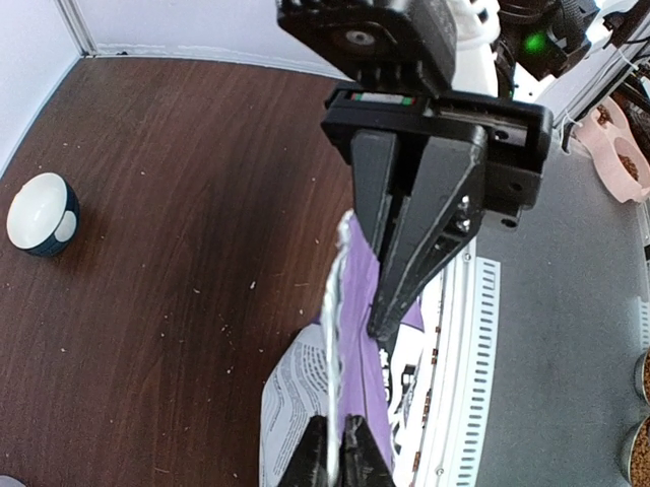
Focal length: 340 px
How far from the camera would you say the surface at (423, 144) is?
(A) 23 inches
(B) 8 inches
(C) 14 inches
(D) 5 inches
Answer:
D
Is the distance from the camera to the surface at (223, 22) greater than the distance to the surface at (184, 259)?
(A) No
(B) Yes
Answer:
B
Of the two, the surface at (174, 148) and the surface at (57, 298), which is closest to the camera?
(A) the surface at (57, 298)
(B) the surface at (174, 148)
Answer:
A
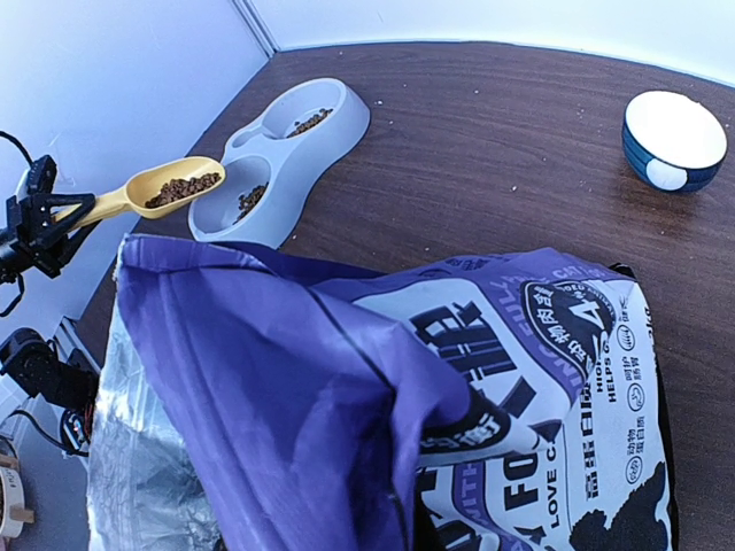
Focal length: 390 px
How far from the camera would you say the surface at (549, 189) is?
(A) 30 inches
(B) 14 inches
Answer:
B
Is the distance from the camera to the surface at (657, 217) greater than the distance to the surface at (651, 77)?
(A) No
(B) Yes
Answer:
A
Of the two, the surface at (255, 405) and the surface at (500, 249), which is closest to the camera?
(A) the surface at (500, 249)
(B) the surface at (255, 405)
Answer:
B
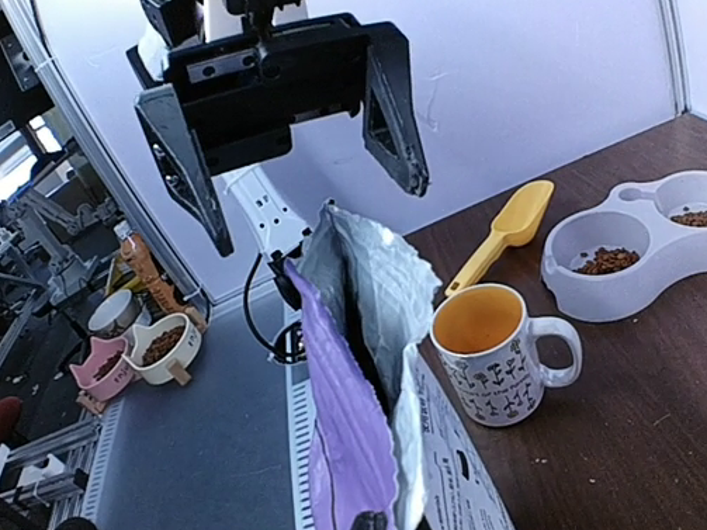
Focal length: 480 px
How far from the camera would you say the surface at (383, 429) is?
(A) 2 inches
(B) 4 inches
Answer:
B
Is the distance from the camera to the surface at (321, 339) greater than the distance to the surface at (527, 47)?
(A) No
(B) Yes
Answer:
A
